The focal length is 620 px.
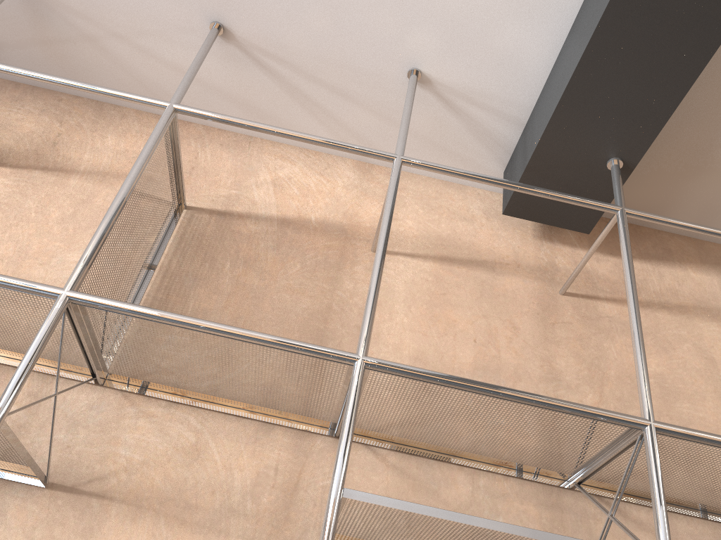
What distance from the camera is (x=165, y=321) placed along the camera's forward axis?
3.81ft

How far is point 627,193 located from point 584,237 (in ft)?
0.61

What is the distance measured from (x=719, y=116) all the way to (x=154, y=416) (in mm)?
1650

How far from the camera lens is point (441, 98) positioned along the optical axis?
5.89 ft

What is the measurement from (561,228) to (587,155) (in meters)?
0.39

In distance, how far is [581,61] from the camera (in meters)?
1.44

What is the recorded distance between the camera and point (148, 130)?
6.46ft

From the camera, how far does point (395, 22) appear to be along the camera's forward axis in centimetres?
164

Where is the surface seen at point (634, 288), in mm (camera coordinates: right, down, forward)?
(605, 44, 1378)

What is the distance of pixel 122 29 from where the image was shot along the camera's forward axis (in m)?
1.79

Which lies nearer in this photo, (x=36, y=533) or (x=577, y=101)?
(x=36, y=533)

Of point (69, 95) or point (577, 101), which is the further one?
point (69, 95)

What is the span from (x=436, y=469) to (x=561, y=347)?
52 cm

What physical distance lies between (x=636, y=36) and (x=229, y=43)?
106 centimetres

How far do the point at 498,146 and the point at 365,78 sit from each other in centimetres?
45

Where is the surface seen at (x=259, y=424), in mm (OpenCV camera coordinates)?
(-235, 363, 1453)

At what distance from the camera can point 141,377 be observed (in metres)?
1.41

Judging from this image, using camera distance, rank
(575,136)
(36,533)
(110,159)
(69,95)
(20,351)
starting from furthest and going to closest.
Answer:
(69,95) → (110,159) → (575,136) → (20,351) → (36,533)

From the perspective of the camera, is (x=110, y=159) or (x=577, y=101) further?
(x=110, y=159)

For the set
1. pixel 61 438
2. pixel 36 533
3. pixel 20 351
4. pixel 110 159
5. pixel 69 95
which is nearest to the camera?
pixel 36 533

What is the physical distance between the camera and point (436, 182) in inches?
79.8

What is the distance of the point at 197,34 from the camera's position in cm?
176

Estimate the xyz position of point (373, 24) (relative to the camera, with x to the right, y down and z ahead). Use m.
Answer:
(0.03, -0.65, 1.65)
